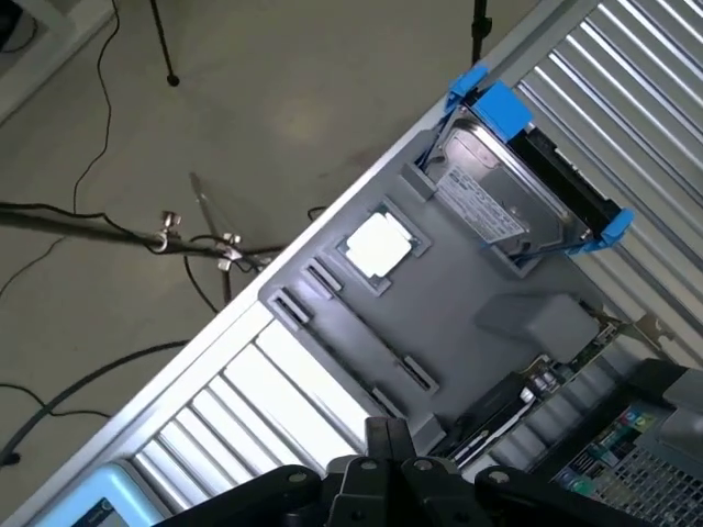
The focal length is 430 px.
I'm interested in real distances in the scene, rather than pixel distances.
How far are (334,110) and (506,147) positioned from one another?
1.121 metres

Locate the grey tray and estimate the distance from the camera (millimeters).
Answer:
(473,279), 365 millimeters

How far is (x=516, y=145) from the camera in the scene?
0.220m

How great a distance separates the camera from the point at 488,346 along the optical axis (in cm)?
36.1

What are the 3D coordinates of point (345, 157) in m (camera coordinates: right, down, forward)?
(-0.015, -0.322, 1.252)

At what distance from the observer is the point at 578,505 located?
0.090 metres

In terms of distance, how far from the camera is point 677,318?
1.201 ft

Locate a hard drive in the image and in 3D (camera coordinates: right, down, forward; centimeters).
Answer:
[500,187], at (8.6, -4.7, 24.9)

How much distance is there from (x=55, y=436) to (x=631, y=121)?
4.957ft

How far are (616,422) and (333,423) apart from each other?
0.229 metres

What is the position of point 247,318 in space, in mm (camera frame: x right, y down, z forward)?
(-89, 44, 375)

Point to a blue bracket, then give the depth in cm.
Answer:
(494, 104), 21.6 cm

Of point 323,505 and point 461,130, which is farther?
point 461,130

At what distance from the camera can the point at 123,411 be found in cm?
37.0

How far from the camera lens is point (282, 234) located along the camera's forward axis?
4.074ft

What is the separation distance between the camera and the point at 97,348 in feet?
4.039

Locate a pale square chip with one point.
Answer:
[378, 244]

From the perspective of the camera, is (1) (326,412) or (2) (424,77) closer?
(1) (326,412)

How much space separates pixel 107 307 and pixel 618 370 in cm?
127.5

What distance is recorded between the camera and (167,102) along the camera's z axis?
49.73 inches

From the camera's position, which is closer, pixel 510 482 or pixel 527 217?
pixel 510 482
